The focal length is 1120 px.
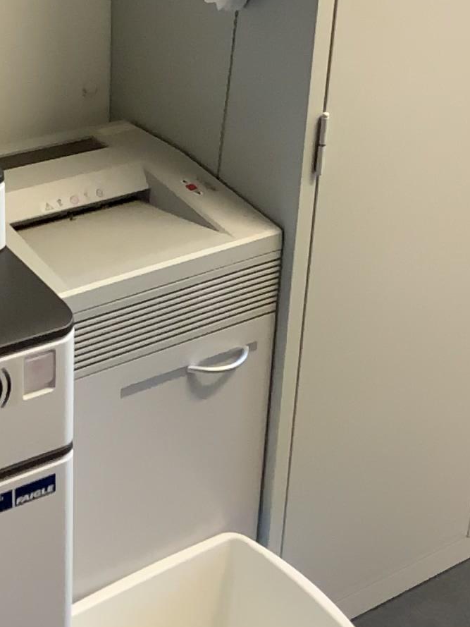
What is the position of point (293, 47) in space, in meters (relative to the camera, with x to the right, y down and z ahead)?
(0.08, -0.35, 1.46)

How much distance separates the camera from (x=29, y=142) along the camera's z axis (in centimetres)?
180

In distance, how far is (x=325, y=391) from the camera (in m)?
1.80

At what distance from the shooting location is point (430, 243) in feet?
5.89

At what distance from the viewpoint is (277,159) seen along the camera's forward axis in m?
1.54

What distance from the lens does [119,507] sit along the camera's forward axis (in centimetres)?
165

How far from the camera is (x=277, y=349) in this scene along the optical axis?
5.57 feet

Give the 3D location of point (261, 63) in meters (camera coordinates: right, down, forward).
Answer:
(0.04, -0.34, 1.53)

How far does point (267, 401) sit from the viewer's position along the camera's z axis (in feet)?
5.71

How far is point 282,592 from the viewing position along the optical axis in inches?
68.7

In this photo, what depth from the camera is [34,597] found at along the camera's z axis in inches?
51.1
